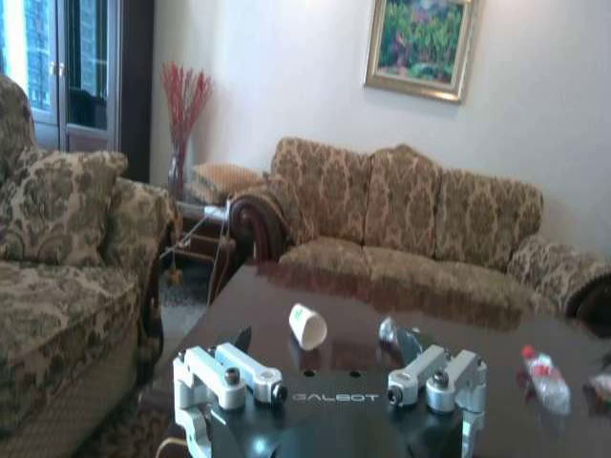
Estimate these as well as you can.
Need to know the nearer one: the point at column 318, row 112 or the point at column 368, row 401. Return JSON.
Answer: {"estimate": "point at column 368, row 401"}
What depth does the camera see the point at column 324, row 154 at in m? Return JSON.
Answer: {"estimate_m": 2.40}
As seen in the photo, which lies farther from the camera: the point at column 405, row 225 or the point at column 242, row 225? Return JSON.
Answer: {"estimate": "point at column 405, row 225"}
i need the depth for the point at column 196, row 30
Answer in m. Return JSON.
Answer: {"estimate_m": 2.62}
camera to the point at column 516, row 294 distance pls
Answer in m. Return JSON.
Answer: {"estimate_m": 1.82}
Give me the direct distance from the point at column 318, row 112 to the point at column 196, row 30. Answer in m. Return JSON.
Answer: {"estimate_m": 1.16}
